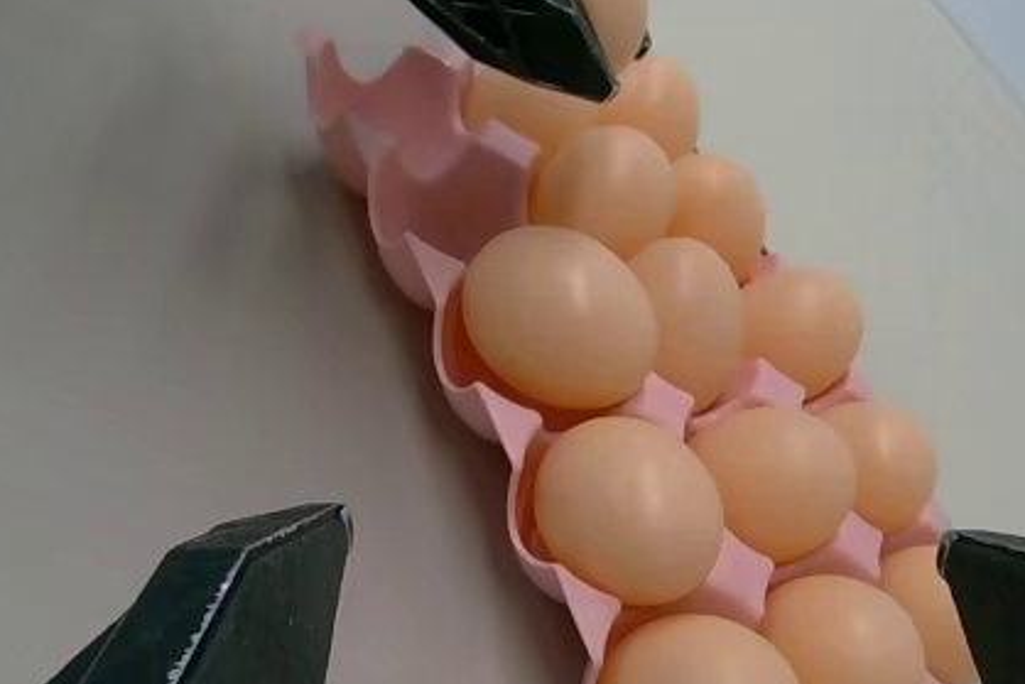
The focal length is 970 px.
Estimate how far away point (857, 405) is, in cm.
26.9
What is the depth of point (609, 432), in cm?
21.1
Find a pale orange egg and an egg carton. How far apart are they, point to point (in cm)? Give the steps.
Pale orange egg: at (557, 315), depth: about 21.5 cm
Egg carton: at (442, 182), depth: about 25.6 cm
Difference across the image: about 5.3 cm
Depth difference = 25.6 - 21.5 = 4.1 cm
Total distance = sqrt(difference across the image^2 + depth difference^2) = sqrt(5.3^2 + 4.1^2) = 6.7 cm
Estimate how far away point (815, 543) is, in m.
0.233
